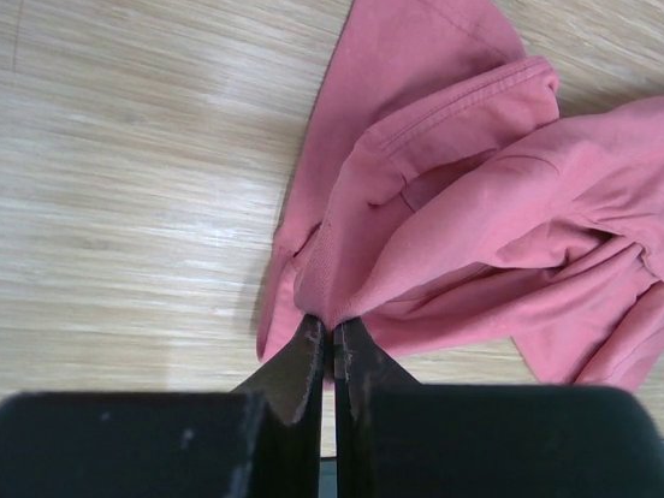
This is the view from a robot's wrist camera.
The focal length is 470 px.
Query: The point at (650, 462) and the point at (562, 45): which is further from the camera?
[a] the point at (650, 462)
[b] the point at (562, 45)
Result: [b]
Query: Quick one: depth of the point at (360, 166)?
[a] 12.1 centimeters
[b] 5.5 centimeters
[c] 26.5 centimeters
Result: [c]
Query: Does the point at (278, 16) appear closer to the camera than the point at (559, 285) in this picture?
[a] No
[b] Yes
Result: [b]
